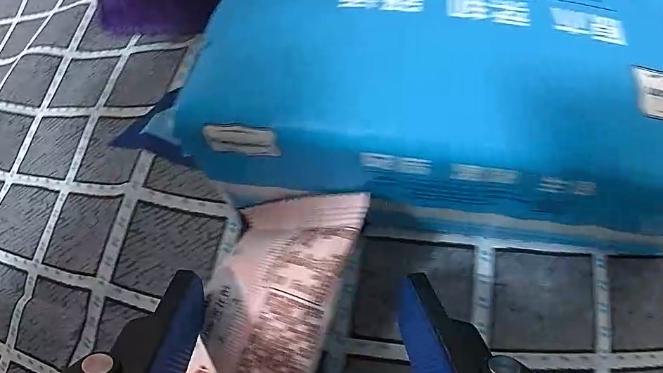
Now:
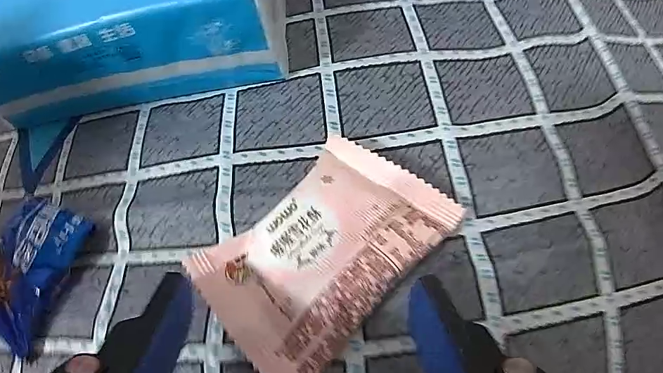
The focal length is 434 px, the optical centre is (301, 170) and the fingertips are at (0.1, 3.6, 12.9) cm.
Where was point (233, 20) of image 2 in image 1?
out of view
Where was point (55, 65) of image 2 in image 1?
[413, 182]
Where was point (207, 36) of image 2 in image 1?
[661, 219]
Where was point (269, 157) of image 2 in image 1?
[643, 361]
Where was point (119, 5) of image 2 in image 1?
[595, 152]
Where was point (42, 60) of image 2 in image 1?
[397, 172]
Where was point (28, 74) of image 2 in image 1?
[341, 173]
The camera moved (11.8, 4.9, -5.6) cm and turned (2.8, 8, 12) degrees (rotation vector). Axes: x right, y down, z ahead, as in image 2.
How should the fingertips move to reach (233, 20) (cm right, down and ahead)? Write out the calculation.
Same point in image 1: out of view, so can't triangulate
Depth ≈ 14.7 cm
Right of the camera ≈ -2.5 cm
Down from the camera ≈ -5.4 cm
From the fingertips = (right, down, depth) - fingertips = (-2.5, -5.4, 14.7) - (0.1, 3.6, 12.9) = (-2.6, -9.0, 1.8) cm
Is that point where the fingertips would close? no
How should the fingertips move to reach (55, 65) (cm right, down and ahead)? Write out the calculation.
Same point in image 1: (413, 182)
Lens distortion: too large to triangulate
Depth ≈ 16.0 cm
Right of the camera ≈ -10.5 cm
Down from the camera ≈ -4.5 cm
From the fingertips = (right, down, depth) - fingertips = (-10.5, -4.5, 16.0) - (0.1, 3.6, 12.9) = (-10.6, -8.1, 3.1) cm
Is that point where the fingertips would close? no
